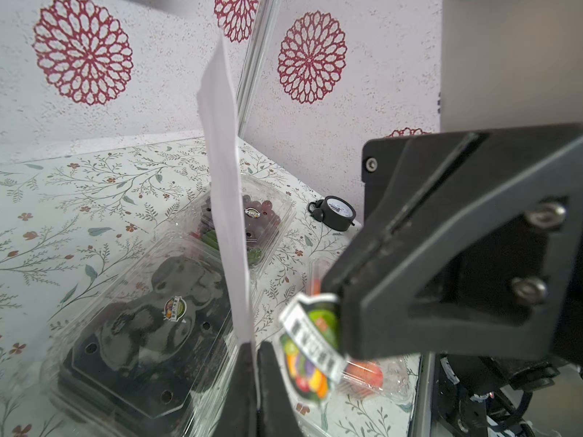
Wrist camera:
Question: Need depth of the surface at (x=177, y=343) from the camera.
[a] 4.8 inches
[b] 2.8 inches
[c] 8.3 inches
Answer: [c] 8.3 inches

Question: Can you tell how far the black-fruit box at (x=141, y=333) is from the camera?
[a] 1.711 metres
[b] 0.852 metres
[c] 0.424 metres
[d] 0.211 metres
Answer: [d] 0.211 metres

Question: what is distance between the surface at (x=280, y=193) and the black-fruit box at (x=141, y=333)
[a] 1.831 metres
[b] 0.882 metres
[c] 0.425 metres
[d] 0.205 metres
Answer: [c] 0.425 metres

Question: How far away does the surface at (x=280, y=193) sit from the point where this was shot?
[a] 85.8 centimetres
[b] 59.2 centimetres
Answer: [b] 59.2 centimetres

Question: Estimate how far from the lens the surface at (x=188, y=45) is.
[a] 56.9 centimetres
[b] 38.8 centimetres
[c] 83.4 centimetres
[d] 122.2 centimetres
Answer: [a] 56.9 centimetres

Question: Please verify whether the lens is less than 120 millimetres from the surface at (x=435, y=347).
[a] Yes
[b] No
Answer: [a] Yes

